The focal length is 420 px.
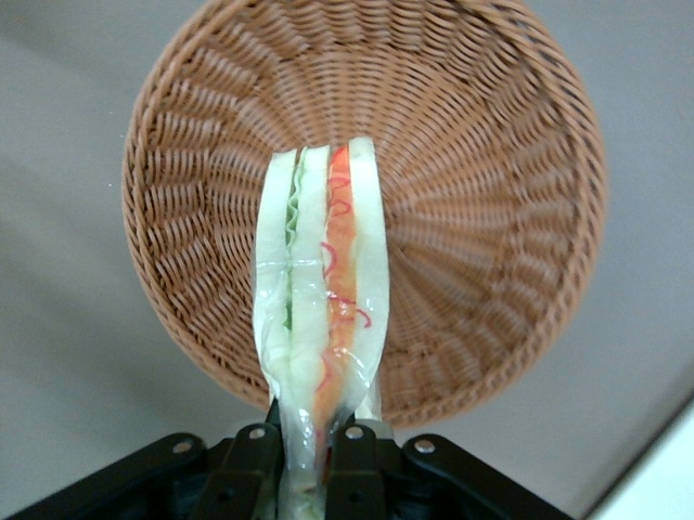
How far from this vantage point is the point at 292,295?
0.148 m

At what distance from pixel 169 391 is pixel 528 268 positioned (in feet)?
1.005

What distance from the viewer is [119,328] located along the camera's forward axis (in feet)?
1.152

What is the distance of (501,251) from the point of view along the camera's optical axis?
0.949ft

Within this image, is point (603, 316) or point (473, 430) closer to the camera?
point (603, 316)

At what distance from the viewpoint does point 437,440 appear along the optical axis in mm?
111

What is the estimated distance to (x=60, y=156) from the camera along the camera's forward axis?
318 mm

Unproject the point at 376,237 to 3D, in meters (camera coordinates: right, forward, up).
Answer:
(0.010, 0.160, 0.011)

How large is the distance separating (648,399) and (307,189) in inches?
12.58

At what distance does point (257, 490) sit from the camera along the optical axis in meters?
0.088

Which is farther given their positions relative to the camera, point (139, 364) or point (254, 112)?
point (139, 364)

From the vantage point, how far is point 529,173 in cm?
26.7

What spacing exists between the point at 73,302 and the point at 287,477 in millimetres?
312

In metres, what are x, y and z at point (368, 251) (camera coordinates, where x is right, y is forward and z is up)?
(0.007, 0.157, 0.005)

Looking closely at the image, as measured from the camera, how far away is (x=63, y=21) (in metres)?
0.293

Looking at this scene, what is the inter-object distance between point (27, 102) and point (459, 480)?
37.9 centimetres

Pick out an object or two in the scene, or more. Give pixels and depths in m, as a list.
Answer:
- sandwich [322, 293]: 0.148 m
- reddish-brown woven basket [488, 217]: 0.284 m

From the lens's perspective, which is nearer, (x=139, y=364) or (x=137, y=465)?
(x=137, y=465)
